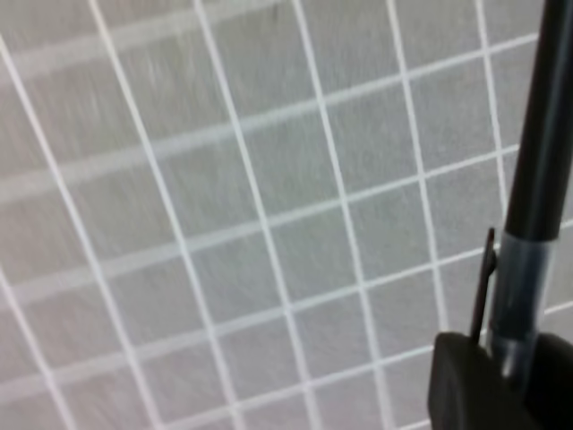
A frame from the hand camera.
Of the spot at column 527, row 322 and the spot at column 390, row 116, the shallower in depth is the spot at column 527, row 322.
Looking through the camera, the spot at column 382, row 346 is about 28.7 cm away.
The spot at column 185, row 270 sits 25.5 cm from the camera.
